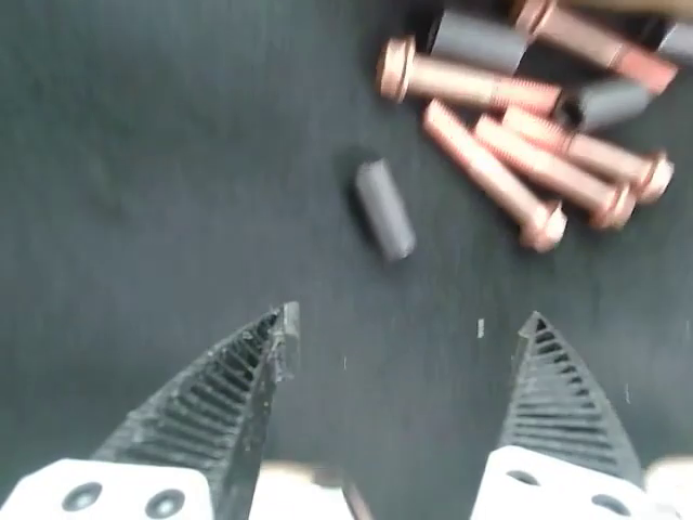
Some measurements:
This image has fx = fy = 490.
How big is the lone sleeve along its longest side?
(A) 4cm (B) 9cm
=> (A) 4cm
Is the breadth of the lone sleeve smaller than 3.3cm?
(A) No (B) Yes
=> (B) Yes
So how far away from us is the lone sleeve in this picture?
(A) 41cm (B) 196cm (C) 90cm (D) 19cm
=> (D) 19cm
